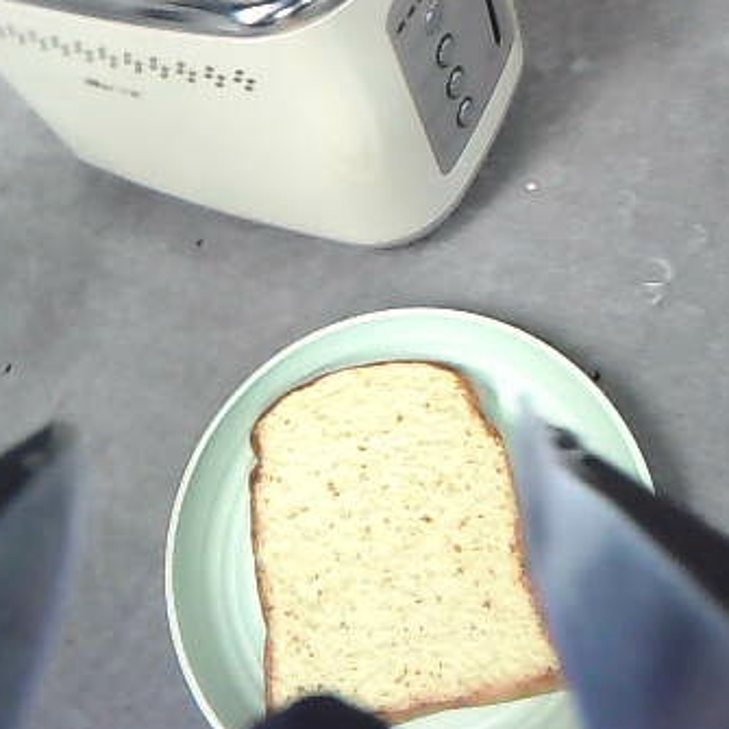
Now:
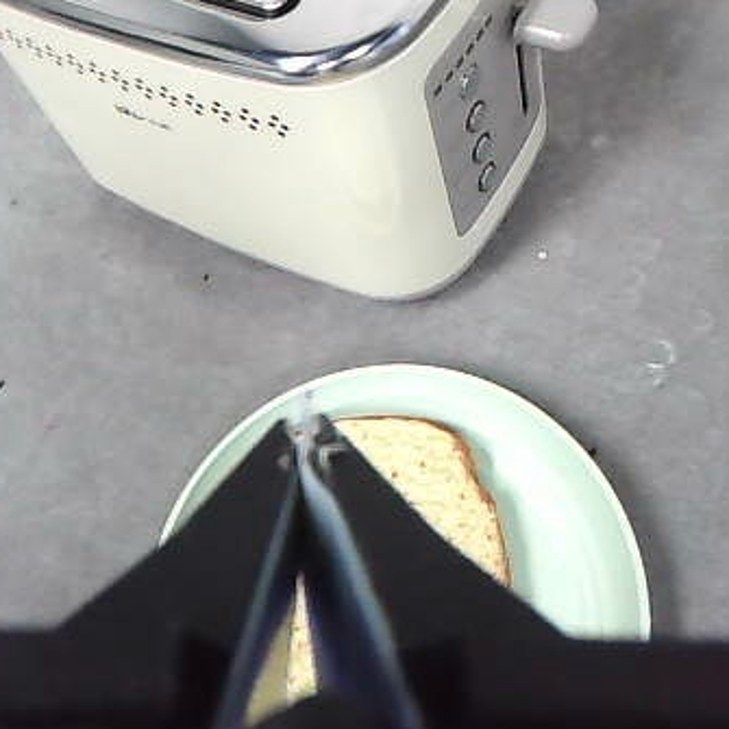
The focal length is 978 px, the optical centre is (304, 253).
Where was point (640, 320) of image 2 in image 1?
[634, 241]
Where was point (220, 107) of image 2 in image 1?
[185, 68]
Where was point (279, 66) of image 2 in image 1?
[238, 18]
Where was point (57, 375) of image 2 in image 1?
[62, 355]
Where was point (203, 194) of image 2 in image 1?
[184, 160]
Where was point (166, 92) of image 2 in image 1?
[130, 58]
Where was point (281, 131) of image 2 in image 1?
[248, 85]
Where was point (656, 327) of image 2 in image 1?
[650, 246]
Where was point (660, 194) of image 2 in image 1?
[644, 112]
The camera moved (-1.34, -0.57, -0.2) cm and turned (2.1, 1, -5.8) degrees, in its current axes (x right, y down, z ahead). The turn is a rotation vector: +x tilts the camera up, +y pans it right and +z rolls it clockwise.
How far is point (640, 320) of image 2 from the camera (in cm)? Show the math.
Match in image 1: (634, 241)
Lens distortion: small
Corrected for the turn = (634, 241) rotated by (-2.1, -1, 5.8) degrees = (613, 309)
Parallax in x = 613 - 640 = -27 px
Pixels from centre = 613 - 304 = 309 px
Depth = (focal length · move right - pixels from centre · move ahead) / parallax = (978 · (-1.34) - 309 · (-0.2)) / (-27) = (-1310.52 - (-61.8)) / (-27) = -1248.72 / (-27) = 46.2 cm
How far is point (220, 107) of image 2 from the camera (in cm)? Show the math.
Match in image 1: (185, 68)
Lens distortion: small
Corrected for the turn = (185, 68) rotated by (-2.1, -1, 5.8) degrees = (186, 93)
Parallax in x = 186 - 220 = -34 px
Pixels from centre = 186 - 304 = -118 px
Depth = (focal length · move right - pixels from centre · move ahead) / parallax = (978 · (-1.34) - (-118) · (-0.2)) / (-34) = (-1310.52 - 23.6) / (-34) = -1334.12 / (-34) = 39.2 cm
